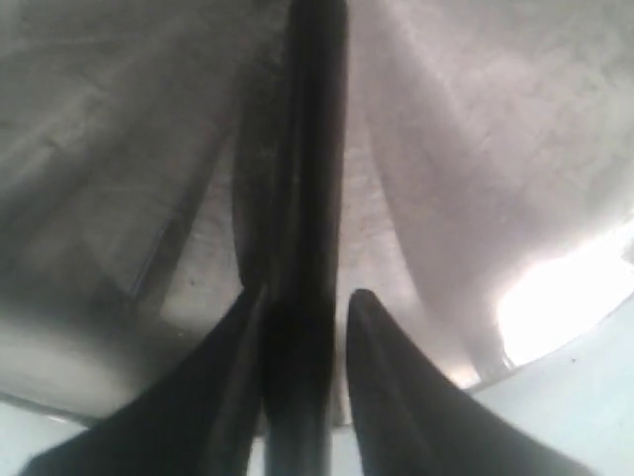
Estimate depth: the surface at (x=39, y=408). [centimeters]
12.5
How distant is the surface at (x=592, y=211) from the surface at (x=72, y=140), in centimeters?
13.8
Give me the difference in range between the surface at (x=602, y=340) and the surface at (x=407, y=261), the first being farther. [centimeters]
2.7
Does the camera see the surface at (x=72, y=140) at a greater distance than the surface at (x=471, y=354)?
nope
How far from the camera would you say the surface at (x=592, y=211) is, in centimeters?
14.2
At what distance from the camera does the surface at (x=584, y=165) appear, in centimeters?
13.6
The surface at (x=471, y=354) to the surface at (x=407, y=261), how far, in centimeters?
4.0
